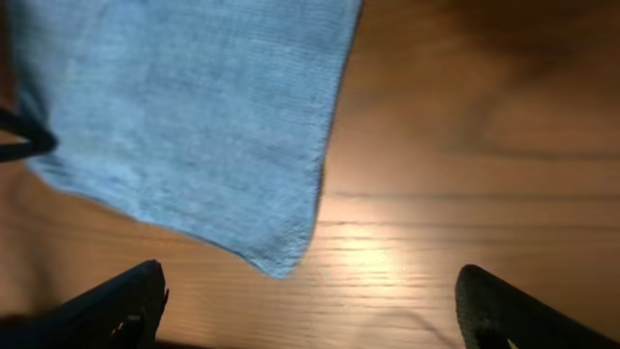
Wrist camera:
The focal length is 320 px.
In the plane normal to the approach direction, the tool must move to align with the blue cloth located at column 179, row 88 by 3.6 in left and 1.3 in up.
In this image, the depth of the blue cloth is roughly 8.8 in.
